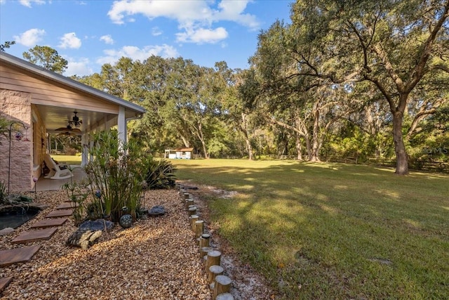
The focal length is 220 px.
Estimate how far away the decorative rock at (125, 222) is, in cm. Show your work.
Edge pixels: (125, 214), (125, 228)
True size ≈ 20.6 cm
Size in the image = 228 − 214 = 14 px
Depth = focal length × true size / size in the image = 220 × 20.6 / 14 = 323.7 cm
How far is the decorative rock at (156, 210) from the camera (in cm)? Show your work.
Edge pixels: (147, 212), (165, 209)
True size ≈ 31.6 cm
Size in the image = √((165 − 147)² + (212 − 209)²) = 18 px
Depth = focal length × true size / size in the image = 220 × 31.6 / 18 = 386.2 cm
